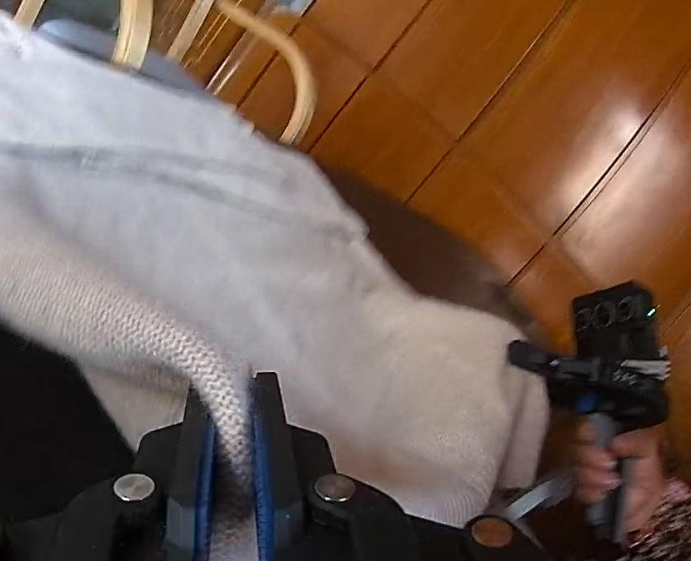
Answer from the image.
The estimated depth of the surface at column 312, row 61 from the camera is 1641 millimeters.
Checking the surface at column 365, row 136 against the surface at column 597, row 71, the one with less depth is the surface at column 597, row 71.
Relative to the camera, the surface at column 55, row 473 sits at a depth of 152 millimeters.
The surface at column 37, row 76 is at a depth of 302 millimeters.
